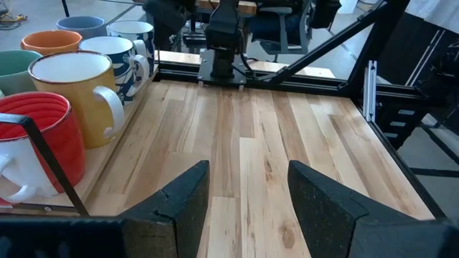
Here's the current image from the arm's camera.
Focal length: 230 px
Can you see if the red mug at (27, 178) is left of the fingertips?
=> Yes.
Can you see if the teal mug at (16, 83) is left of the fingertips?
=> Yes.
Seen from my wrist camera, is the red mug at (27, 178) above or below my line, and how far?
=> Down by 3 in.
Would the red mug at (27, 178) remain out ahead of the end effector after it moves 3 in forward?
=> Yes.
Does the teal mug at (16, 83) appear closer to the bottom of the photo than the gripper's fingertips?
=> No.
